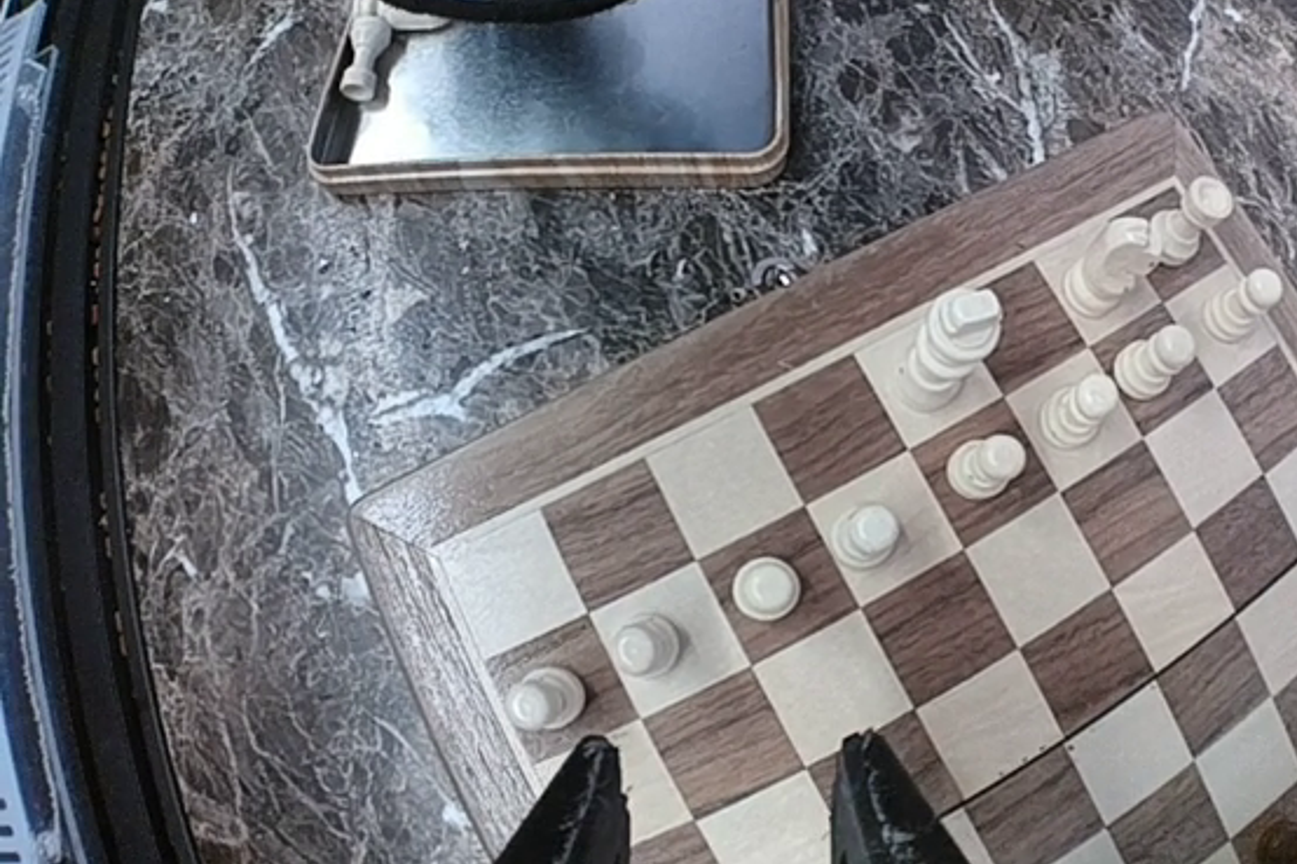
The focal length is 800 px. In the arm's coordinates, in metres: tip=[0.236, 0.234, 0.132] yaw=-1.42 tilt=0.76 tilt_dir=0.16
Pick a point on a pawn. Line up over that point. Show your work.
Pawn: at (1230, 317)
Spot straight below the gripper: (734, 699)
Gap right in the picture ≈ 0.145 m
Gap up in the picture ≈ 0.096 m
Picture right, in the arm's axes = (cos(yaw), sin(yaw)) = (cos(-1.42), sin(-1.42)) = (0.150, -0.989)
Picture up, in the arm's axes = (-sin(yaw), cos(yaw)) = (0.989, 0.150)
Move = gap right × picture right + gap up × picture up = 0.145 × (0.150, -0.989) + 0.096 × (0.989, 0.150) = (0.117, -0.129) m
Goal = tip + move = (0.236, 0.234) + (0.117, -0.129) = (0.353, 0.105) m
Distance to move = √(0.117² + (-0.129)²) = 0.174 m
Lined up before moving (within 0.02 m)? 0.174 ≥ 0.02, so no
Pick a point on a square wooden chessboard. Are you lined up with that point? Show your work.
Square wooden chessboard: at (1120, 661)
Spot straight below the gripper: (734, 699)
Gap right in the picture ≈ 0.102 m
Gap up in the picture ≈ 0.004 m
Picture right, in the arm's axes = (cos(yaw), sin(yaw)) = (cos(-1.42), sin(-1.42)) = (0.150, -0.989)
Picture up, in the arm's axes = (-sin(yaw), cos(yaw)) = (0.989, 0.150)
Move = gap right × picture right + gap up × picture up = 0.102 × (0.150, -0.989) + 0.004 × (0.989, 0.150) = (0.019, -0.100) m
Goal = tip + move = (0.236, 0.234) + (0.019, -0.100) = (0.255, 0.134) m
Distance to move = √(0.019² + (-0.100)²) = 0.102 m
Lined up (within 0.02 m)? 0.102 ≥ 0.02, so no
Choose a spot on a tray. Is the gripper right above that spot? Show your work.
Tray: at (663, 92)
Spot straight below the gripper: (734, 699)
Gap right in the picture ≈ -0.023 m
Gap up in the picture ≈ 0.192 m
Picture right, in the arm's axes = (cos(yaw), sin(yaw)) = (cos(-1.42), sin(-1.42)) = (0.150, -0.989)
Picture up, in the arm's axes = (-sin(yaw), cos(yaw)) = (0.989, 0.150)
Move = gap right × picture right + gap up × picture up = -0.023 × (0.150, -0.989) + 0.192 × (0.989, 0.150) = (0.186, 0.052) m
Goal = tip + move = (0.236, 0.234) + (0.186, 0.052) = (0.422, 0.286) m
Distance to move = √(0.186² + 0.052²) = 0.193 m
Lined up (within 0.02 m)? 0.193 ≥ 0.02, so no
